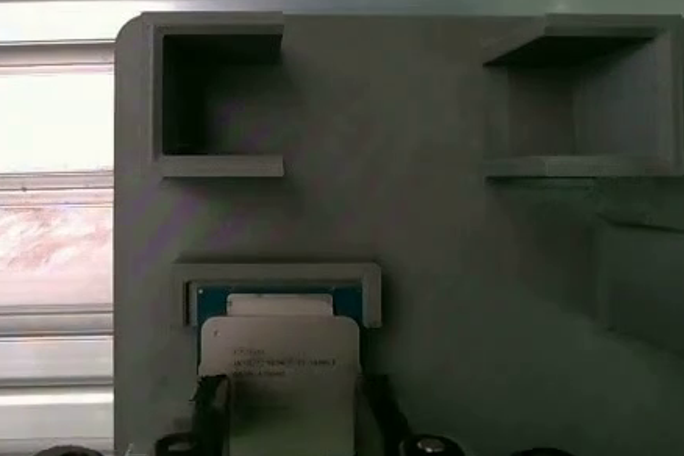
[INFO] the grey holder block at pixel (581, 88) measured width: 5 centimetres
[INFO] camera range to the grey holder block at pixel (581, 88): 17 centimetres
